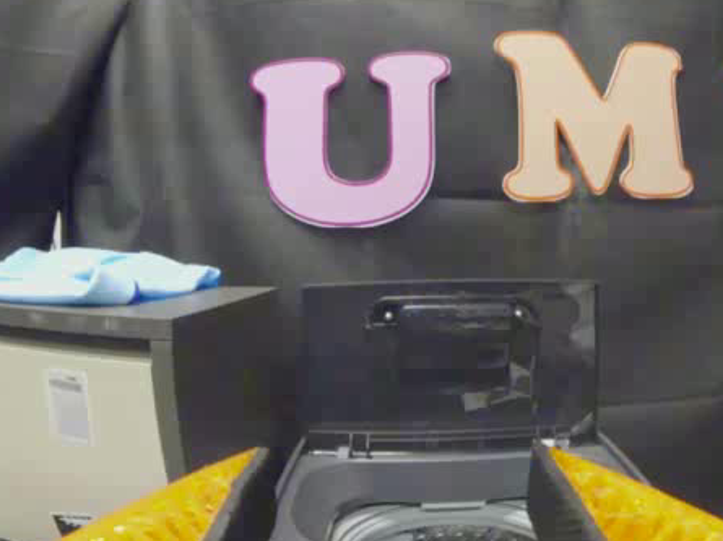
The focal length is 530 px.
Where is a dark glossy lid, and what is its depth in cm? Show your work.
Location: (445, 361)
Edge pixels: (299, 368), (596, 358)
Apparent span = √((596 - 299)² + (368 - 358)²) = 297 px
Real span ≈ 33.8 cm
Distance = focal length · real span / apparent span = 530 · 33.8 / 297 = 60.3 cm
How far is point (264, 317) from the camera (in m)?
0.497
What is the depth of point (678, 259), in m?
0.781
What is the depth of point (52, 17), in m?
0.584
